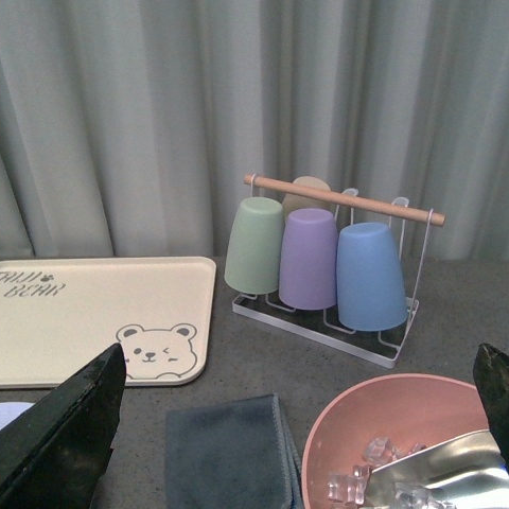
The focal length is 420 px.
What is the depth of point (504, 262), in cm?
71.6
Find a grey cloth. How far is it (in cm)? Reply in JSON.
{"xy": [232, 456], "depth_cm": 39.5}
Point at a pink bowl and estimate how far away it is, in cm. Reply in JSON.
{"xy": [426, 408], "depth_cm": 36.6}
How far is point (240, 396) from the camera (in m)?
0.470
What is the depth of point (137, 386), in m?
0.482
